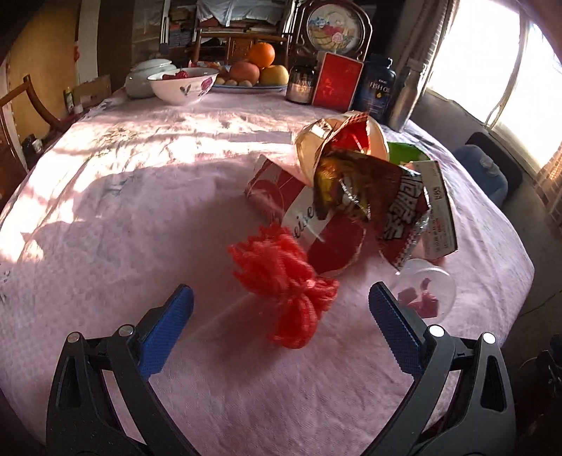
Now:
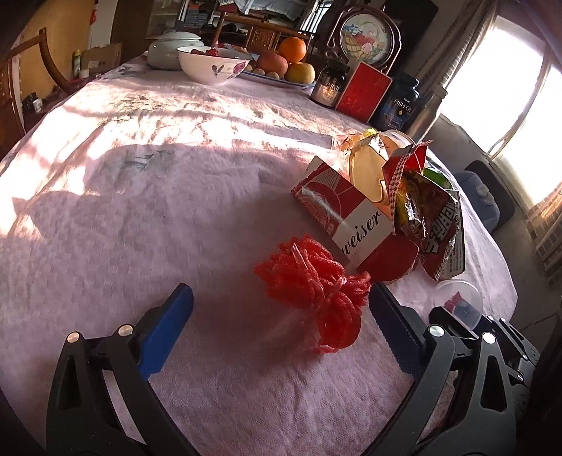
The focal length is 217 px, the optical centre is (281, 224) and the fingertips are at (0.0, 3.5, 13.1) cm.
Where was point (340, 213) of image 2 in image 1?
[283, 206]
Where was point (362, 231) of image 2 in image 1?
[303, 220]
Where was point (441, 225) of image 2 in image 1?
[403, 205]
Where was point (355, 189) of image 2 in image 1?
[295, 179]
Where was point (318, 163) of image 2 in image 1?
[263, 161]
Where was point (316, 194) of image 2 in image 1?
[261, 191]
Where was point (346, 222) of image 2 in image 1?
[287, 214]
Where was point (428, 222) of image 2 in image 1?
[378, 203]
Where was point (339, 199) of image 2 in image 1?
[281, 192]
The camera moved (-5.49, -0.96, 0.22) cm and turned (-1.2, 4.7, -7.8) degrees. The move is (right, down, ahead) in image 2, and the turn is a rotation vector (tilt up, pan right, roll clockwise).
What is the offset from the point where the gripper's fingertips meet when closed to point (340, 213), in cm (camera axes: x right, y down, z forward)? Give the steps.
Same point in image 1: (283, 206)
Lens distortion: small
Corrected for the turn = (283, 206) rotated by (1.2, -4.7, 7.8) degrees = (268, 201)
Parallax in x = 268 - 340 = -72 px
Pixels from centre = 268 - 281 = -13 px
Depth = (focal length × move right - pixels from centre × move ahead) / parallax = (217 × (-5.49) - (-13) × 0.22) / (-72) = (-1191.33 - (-2.86)) / (-72) = -1188.47 / (-72) = 16.5 cm
Right of the camera = (x - centre x) × depth / focal length = (340 - 281) × 16.5 / 217 = 4.5 cm
Down from the camera = (y - centre y) × depth / focal length = (213 - 224) × 16.5 / 217 = -0.8 cm
From the fingertips = (right, down, depth) - fingertips = (4.5, -0.8, 16.5) - (0.0, 3.5, 13.1) = (4.5, -4.3, 3.4) cm
Between the fingers? no
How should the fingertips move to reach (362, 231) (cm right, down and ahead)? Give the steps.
Same point in image 1: (303, 220)
Lens distortion: small
Corrected for the turn = (303, 220) rotated by (1.2, -4.7, 7.8) degrees = (286, 217)
Parallax in x = 286 - 362 = -76 px
Pixels from centre = 286 - 281 = 5 px
Depth = (focal length × move right - pixels from centre × move ahead) / parallax = (217 × (-5.49) - 5 × 0.22) / (-76) = (-1191.33 - 1.1) / (-76) = -1192.43 / (-76) = 15.7 cm
Right of the camera ≈ 6.2 cm
Down from the camera ≈ 0.5 cm
From the fingertips = (right, down, depth) - fingertips = (6.2, 0.5, 15.7) - (0.0, 3.5, 13.1) = (6.2, -3.0, 2.6) cm
Between the fingers? no
